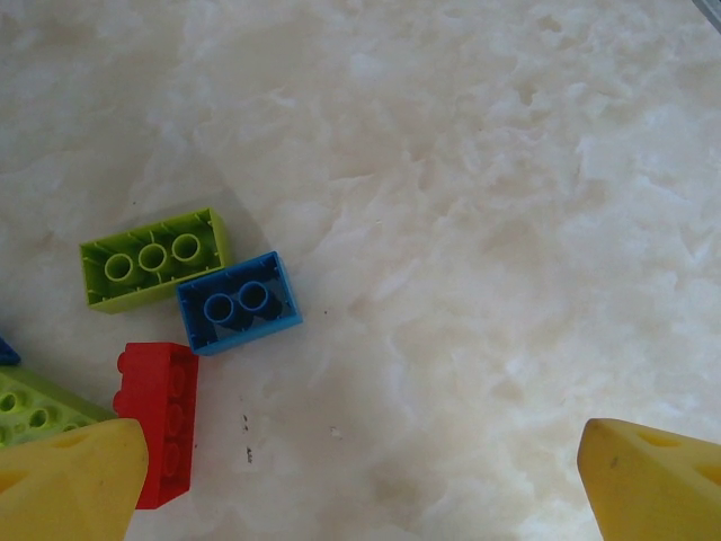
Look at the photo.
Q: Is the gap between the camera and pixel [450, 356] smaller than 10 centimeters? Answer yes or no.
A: no
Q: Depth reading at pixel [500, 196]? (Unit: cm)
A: about 22.7 centimeters
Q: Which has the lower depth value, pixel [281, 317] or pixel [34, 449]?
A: pixel [34, 449]
